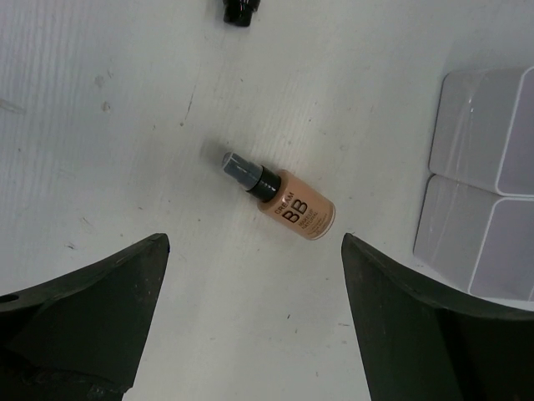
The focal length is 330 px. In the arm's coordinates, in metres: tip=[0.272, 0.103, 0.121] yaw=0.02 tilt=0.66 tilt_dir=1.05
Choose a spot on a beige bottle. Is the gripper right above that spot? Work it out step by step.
Beige bottle: at (288, 200)
Where the gripper would land: (205, 182)
Error right in the image ~ 0.051 m
Error up in the image ~ -0.008 m
Image right, in the arm's axes = (cos(yaw), sin(yaw)) = (cos(0.02), sin(0.02)) = (1.000, 0.020)
Image up, in the arm's axes = (-sin(yaw), cos(yaw)) = (-0.020, 1.000)
Move = error right * image right + error up * image up = 0.051 * (1.000, 0.020) + (-0.008) * (-0.020, 1.000) = (0.051, -0.007) m
Goal = tip + move = (0.272, 0.103) + (0.051, -0.007) = (0.323, 0.096) m
Distance to move = sqrt(0.051**2 + (-0.007)**2) = 0.051 m
Lined up (within 0.02 m)? 0.051 >= 0.02, so no
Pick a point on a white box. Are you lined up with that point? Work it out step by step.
White box: at (482, 146)
Where the gripper would land: (205, 182)
Error right in the image ~ 0.211 m
Error up in the image ~ 0.026 m
Image right, in the arm's axes = (cos(yaw), sin(yaw)) = (cos(0.02), sin(0.02)) = (1.000, 0.020)
Image up, in the arm's axes = (-sin(yaw), cos(yaw)) = (-0.020, 1.000)
Move = error right * image right + error up * image up = 0.211 * (1.000, 0.020) + 0.026 * (-0.020, 1.000) = (0.210, 0.030) m
Goal = tip + move = (0.272, 0.103) + (0.210, 0.030) = (0.482, 0.133) m
Distance to move = sqrt(0.210**2 + 0.030**2) = 0.212 m
Lined up (within 0.02 m)? 0.212 >= 0.02, so no
